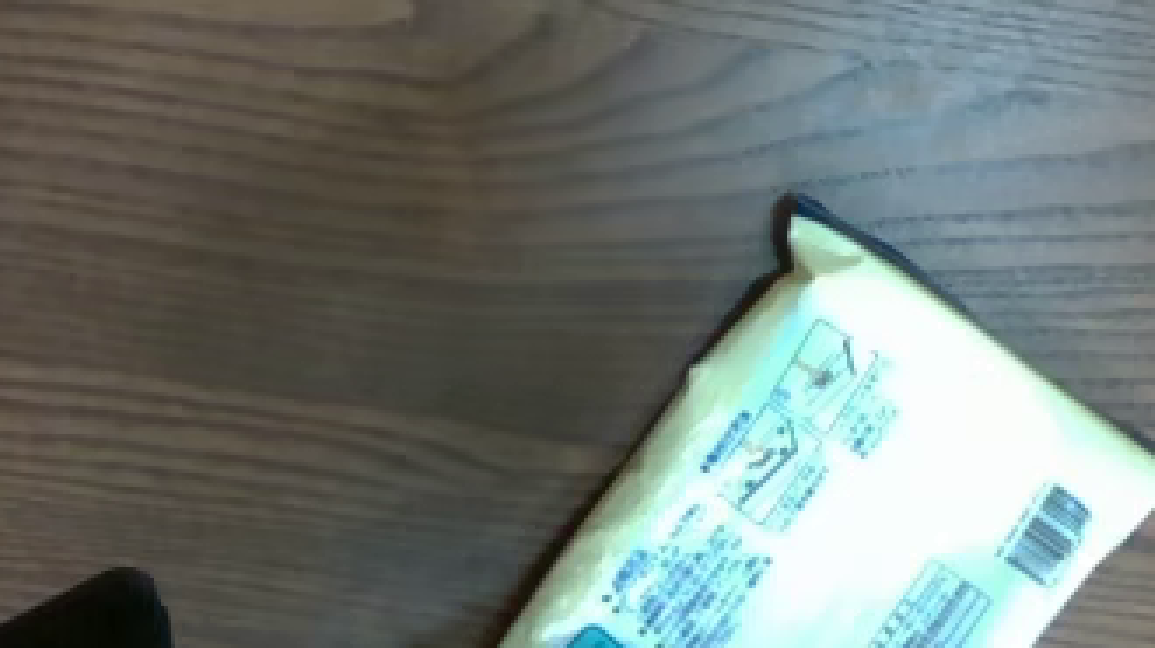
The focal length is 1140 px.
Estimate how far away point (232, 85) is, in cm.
32.9
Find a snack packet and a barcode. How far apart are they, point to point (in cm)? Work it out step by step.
Snack packet: at (869, 506), depth ≈ 31.8 cm
Barcode: at (1048, 541), depth ≈ 30.9 cm
Difference in the image plane ≈ 4.8 cm
Depth difference = 31.8 - 30.9 = 0.9 cm
Straight-line distance = sqrt(difference in the image plane^2 + depth difference^2) = sqrt(4.8^2 + 0.9^2) = 4.9 cm
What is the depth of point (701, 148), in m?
0.337
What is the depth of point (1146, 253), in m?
0.347
